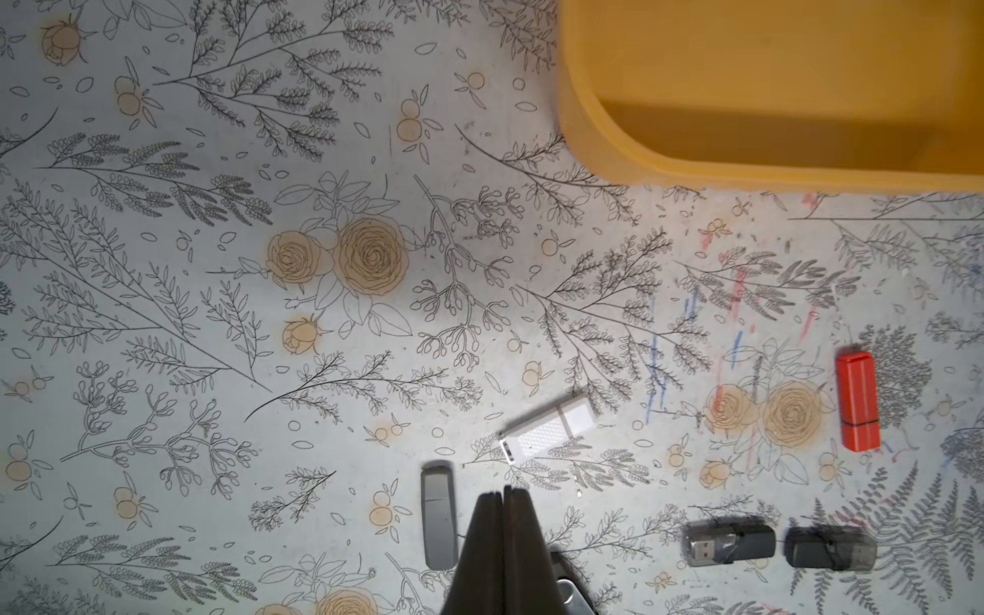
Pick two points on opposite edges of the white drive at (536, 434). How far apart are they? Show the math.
True span ≈ 5.5 cm
Edges: (502, 450), (592, 408)
Span in pixels = sqrt((592 - 502)^2 + (450 - 408)^2) = 99 px
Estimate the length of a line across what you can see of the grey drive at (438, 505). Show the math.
True span ≈ 6.1 cm
Edges: (435, 461), (443, 570)
Span in pixels = sqrt((443 - 435)^2 + (570 - 461)^2) = 109 px
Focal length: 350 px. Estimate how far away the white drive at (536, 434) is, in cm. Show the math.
Depth = focal length * true span / span in pixels = 350 * 5.5 / 99 = 19.4 cm
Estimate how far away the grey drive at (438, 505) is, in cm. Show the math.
Depth = focal length * true span / span in pixels = 350 * 6.1 / 109 = 19.6 cm
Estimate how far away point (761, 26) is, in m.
0.179
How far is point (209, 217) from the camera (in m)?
0.179
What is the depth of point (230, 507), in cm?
19.4
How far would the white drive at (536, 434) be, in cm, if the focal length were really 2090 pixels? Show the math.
Depth = focal length * true span / span in pixels = 2090 * 5.5 / 99 = 116.1 cm
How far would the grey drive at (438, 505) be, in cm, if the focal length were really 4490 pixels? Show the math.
Depth = focal length * true span / span in pixels = 4490 * 6.1 / 109 = 251.3 cm
